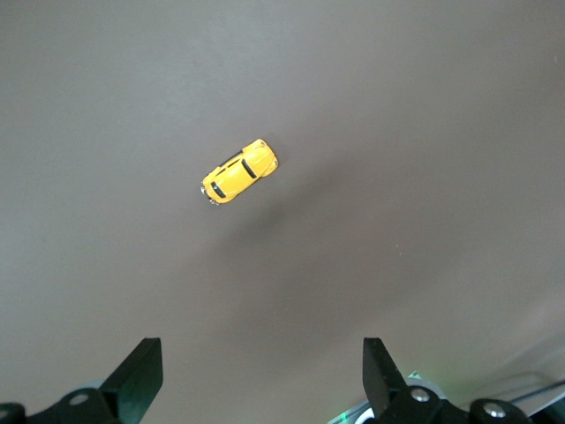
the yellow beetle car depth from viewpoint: 446 millimetres.
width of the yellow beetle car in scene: 43 millimetres.
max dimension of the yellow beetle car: 110 millimetres.
